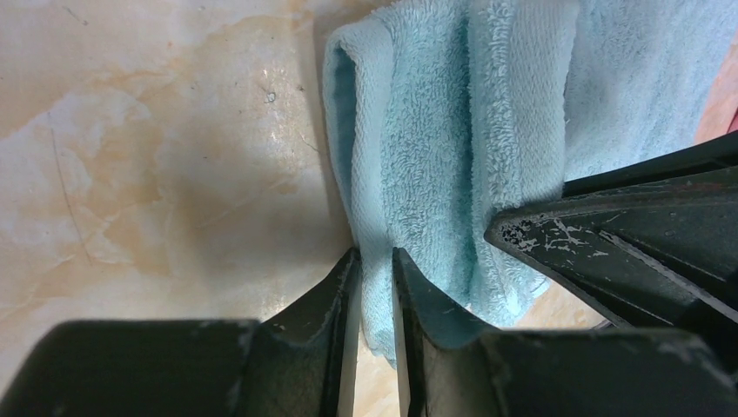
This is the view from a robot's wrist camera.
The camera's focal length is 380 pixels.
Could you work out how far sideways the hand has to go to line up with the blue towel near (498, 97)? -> Probably 1.6 inches to the right.
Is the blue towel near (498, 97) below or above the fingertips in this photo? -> In the photo, the blue towel near (498, 97) is above the fingertips.
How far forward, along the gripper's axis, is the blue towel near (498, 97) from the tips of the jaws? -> Around 1.0 inches forward.
